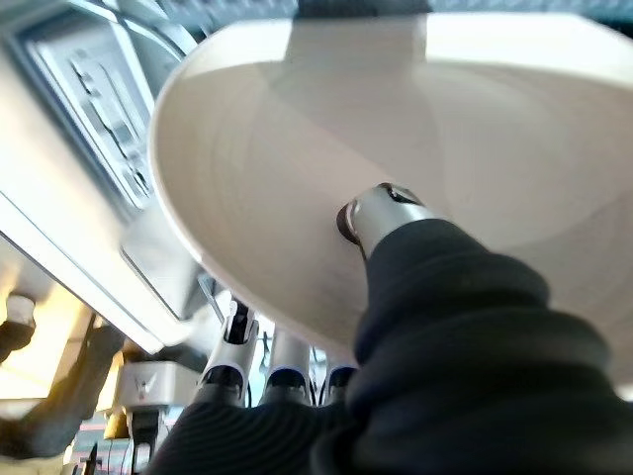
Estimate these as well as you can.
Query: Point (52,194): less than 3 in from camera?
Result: No
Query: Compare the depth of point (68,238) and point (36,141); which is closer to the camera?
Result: Point (36,141) is closest.
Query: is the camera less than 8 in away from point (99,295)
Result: No
